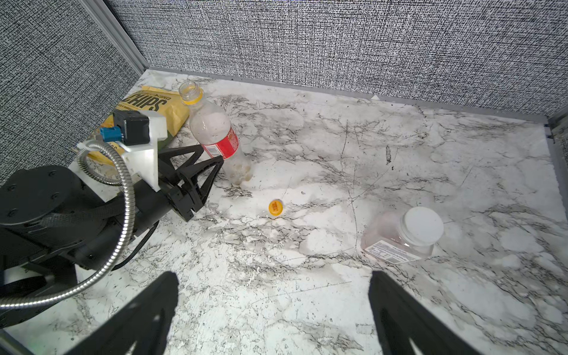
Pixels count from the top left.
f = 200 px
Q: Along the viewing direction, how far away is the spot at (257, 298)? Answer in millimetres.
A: 354 millimetres
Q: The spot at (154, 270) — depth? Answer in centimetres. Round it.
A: 40 centimetres
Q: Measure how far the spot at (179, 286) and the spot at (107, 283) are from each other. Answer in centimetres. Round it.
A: 16 centimetres
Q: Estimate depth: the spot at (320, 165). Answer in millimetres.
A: 451 millimetres
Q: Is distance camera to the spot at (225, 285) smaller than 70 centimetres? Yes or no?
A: yes
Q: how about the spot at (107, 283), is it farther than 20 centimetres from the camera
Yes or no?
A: yes
